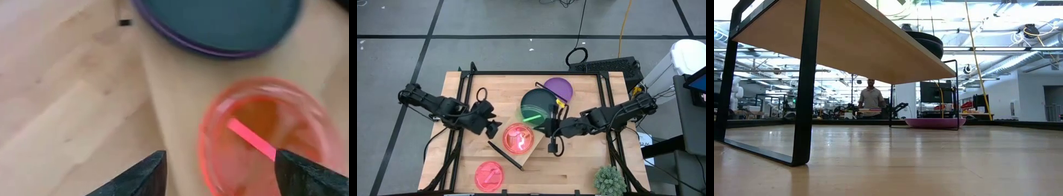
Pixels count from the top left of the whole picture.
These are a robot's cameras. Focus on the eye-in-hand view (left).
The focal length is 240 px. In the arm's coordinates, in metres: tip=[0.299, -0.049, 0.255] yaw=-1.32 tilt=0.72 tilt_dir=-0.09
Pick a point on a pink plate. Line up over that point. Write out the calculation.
Pink plate: pixel (269, 155)
Going straight down, the gripper lands at: (174, 181)
Gap right in the image ≈ 0.099 m
Gap up in the image ≈ 0.029 m
Image right, in the arm's axes = (cos(yaw), sin(yaw)) = (cos(-1.32), sin(-1.32)) = (0.248, -0.969)
Image up, in the arm's axes = (-sin(yaw), cos(yaw)) = (0.969, 0.248)
Move = gap right × image right + gap up × image up = 0.099 × (0.248, -0.969) + 0.029 × (0.969, 0.248) = (0.053, -0.089) m
New position = tip + move = (0.299, -0.049) + (0.053, -0.089) = (0.352, -0.138) m
Length of the move = √(0.053² + (-0.089)²) = 0.104 m
Lined up before moving (within 0.02 m)? 0.104 ≥ 0.02, so no
